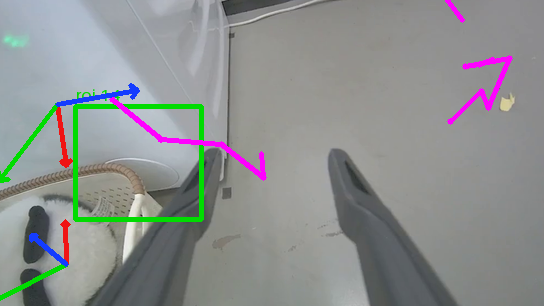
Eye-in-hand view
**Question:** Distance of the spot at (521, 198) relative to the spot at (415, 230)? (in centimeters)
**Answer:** 16.7 centimetres

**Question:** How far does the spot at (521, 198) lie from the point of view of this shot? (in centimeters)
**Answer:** 39.4 centimetres

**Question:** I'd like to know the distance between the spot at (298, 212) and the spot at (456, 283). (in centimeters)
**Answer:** 23.8 centimetres

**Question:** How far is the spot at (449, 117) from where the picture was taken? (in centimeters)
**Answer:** 48.9 centimetres

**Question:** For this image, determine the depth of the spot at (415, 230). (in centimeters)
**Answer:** 39.9 centimetres

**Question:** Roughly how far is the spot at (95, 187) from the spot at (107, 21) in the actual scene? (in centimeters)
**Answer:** 24.6 centimetres

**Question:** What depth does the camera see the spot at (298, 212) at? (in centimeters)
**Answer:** 44.6 centimetres

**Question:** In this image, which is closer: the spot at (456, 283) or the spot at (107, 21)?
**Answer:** the spot at (107, 21)

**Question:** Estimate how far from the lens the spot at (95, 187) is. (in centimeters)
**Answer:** 37.7 centimetres

